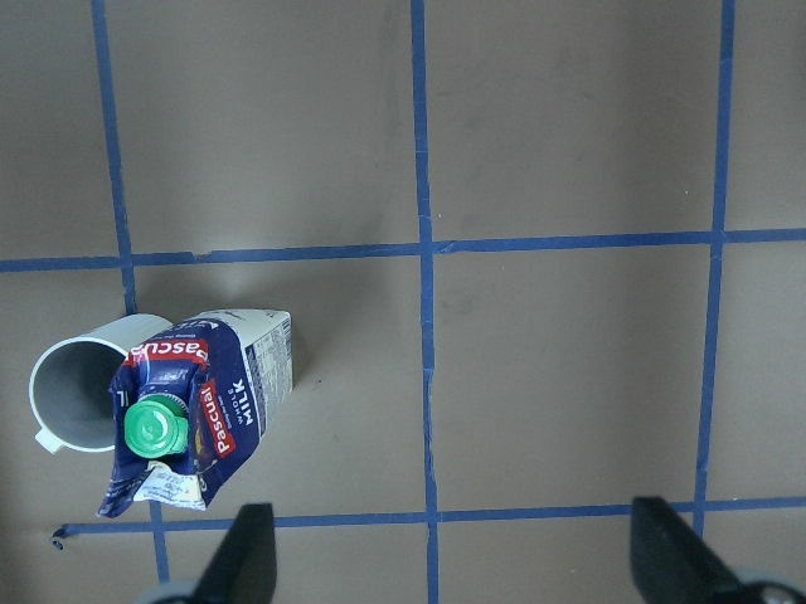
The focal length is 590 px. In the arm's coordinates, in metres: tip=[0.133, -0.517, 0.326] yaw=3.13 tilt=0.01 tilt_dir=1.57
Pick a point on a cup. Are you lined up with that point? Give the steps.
Cup: at (71, 376)
Going straight down, the gripper lands at: (421, 323)
Offset right in the picture ~ -0.265 m
Offset up in the picture ~ -0.025 m
Picture right, in the arm's axes = (cos(yaw), sin(yaw)) = (cos(3.13), sin(3.13)) = (-1.000, 0.012)
Picture up, in the arm's axes = (-sin(yaw), cos(yaw)) = (-0.012, -1.000)
Move = offset right * picture right + offset up * picture up = -0.265 * (-1.000, 0.012) + (-0.025) * (-0.012, -1.000) = (0.265, 0.022) m
Target = tip + move = (0.133, -0.517) + (0.265, 0.022) = (0.398, -0.495) m
Distance to move = sqrt(0.265**2 + 0.022**2) = 0.266 m
Lined up (within 0.02 m)? 0.266 >= 0.02, so no
